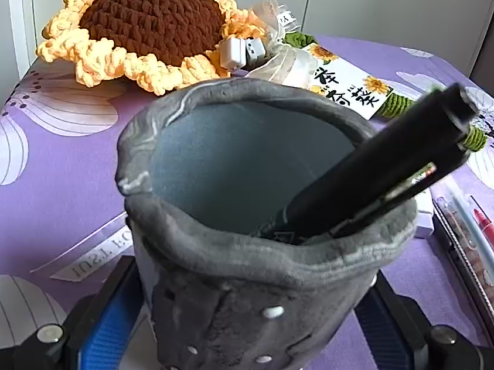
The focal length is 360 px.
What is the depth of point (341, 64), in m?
0.308
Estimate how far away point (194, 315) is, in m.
0.074
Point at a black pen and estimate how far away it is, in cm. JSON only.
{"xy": [373, 168], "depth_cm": 6.6}
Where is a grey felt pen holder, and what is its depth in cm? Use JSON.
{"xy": [250, 209], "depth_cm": 11.4}
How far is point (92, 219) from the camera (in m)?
0.179
